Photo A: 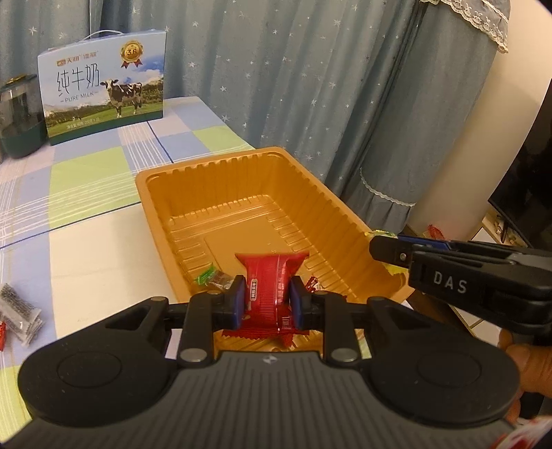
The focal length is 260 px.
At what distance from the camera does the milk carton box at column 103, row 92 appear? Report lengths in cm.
That's 40.2 cm.
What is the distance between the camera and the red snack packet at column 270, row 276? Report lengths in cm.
About 14.4 cm from the camera.
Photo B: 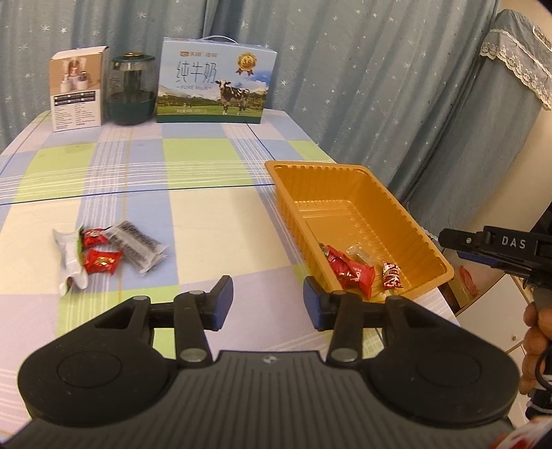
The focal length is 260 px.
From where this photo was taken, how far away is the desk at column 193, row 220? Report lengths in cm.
Depth: 35.9 cm.
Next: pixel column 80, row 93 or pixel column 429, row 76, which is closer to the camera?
Pixel column 80, row 93 is closer to the camera.
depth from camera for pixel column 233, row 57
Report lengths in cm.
About 51.5 cm.
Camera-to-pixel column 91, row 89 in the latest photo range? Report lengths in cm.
It's about 42.7 cm away.
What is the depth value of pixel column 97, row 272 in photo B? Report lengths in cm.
Maybe 25.5 cm.
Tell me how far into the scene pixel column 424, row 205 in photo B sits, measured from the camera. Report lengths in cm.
About 119.8 cm from the camera.
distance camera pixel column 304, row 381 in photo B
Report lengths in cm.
It's roughly 5.1 cm from the lens.
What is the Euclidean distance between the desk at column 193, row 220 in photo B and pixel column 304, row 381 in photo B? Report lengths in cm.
~33.1 cm
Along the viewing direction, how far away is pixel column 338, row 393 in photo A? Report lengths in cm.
It's roughly 4.6 cm from the lens.
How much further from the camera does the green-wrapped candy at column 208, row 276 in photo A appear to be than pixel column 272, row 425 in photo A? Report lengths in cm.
Around 22.0 cm deeper.
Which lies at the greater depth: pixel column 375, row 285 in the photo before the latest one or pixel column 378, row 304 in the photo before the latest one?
Probably pixel column 375, row 285 in the photo before the latest one.
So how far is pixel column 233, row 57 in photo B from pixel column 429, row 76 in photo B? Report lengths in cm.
Looks like 91.4 cm.
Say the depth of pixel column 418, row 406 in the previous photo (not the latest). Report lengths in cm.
It's about 3.7 cm away.
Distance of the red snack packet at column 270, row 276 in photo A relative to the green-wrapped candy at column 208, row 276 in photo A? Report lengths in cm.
Just about 13.3 cm.
